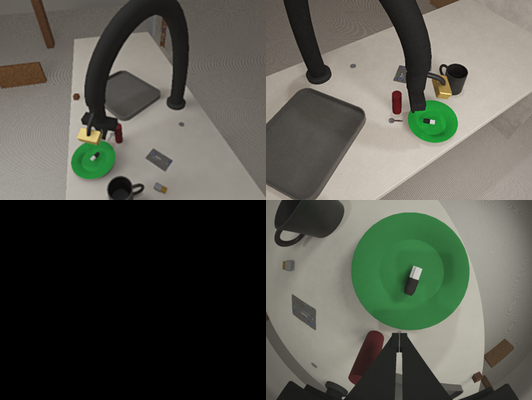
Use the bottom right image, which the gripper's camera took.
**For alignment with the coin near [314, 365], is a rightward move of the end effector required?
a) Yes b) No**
b

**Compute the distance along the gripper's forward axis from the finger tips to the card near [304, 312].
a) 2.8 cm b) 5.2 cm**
b

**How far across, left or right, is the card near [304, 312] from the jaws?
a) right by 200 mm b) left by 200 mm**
b

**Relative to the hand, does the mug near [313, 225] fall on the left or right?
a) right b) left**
b

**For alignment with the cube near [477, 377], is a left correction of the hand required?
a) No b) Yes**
a

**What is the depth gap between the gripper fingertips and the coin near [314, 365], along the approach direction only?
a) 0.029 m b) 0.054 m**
b

